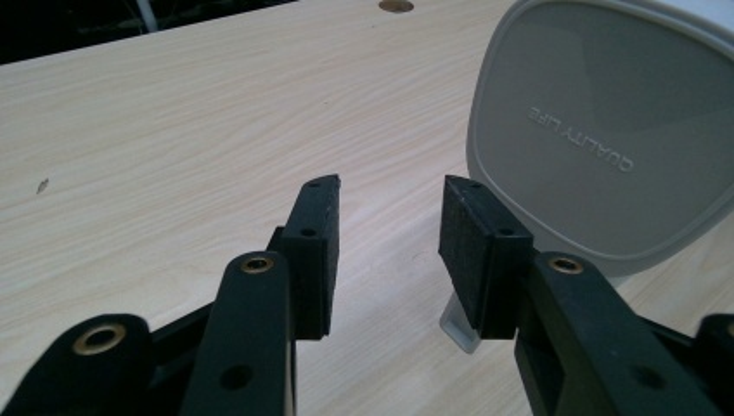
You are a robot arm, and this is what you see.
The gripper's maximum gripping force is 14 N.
- Could you estimate how far the spot at (215,39) is from the camera?
- approx. 0.438m
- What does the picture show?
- A black two-fingered gripper is open above a light wood-grain surface, with a grey plastic lid-like object marked "QUALITY LIFE" at the right.
- So how far away from us is the lid at (606,129) in this picture?
- approx. 0.100m
- In terms of depth, which comes first from the camera: the spot at (700,243) or the spot at (513,259)?
- the spot at (513,259)
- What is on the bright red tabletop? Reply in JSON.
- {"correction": "the tabletop is light wood-grain, not bright red", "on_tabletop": "a grey plastic object with a rounded lid-like face"}
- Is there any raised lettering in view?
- Yes, there is.
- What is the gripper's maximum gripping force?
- The gripper's maximum gripping force is 14 N.
- Depth estimate for the spot at (184,156), please.
- approx. 0.305m
